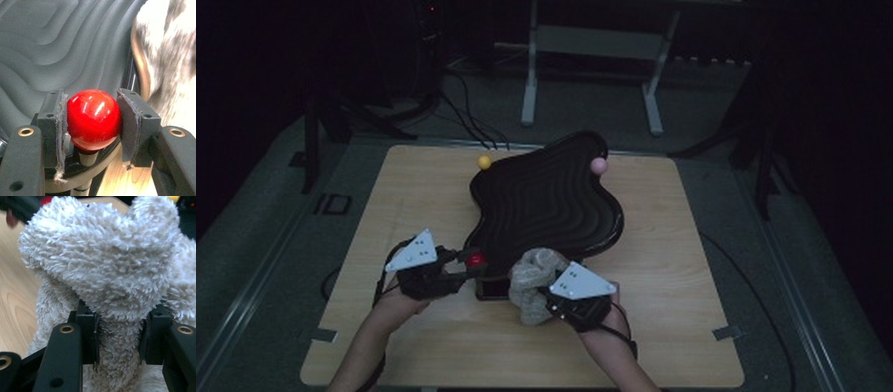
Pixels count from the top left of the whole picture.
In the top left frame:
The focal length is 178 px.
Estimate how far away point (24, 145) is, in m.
0.065
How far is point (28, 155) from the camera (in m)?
0.060
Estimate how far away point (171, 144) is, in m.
0.063
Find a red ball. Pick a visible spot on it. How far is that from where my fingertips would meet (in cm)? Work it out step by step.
Where the fingertips would meet: at (90, 101), depth ≈ 11.2 cm
Red ball: at (93, 120), depth ≈ 9.0 cm
Forward = object depth - fingertip depth = 9.0 - 11.2 = -2.2 cm
Right of the fingertips ≈ 0.0 cm
Down from the fingertips ≈ 0.9 cm
Total distance = √(forward² + right² + down²) = √((-2.2)² + 0.0² + 0.9²) = 2.4 cm
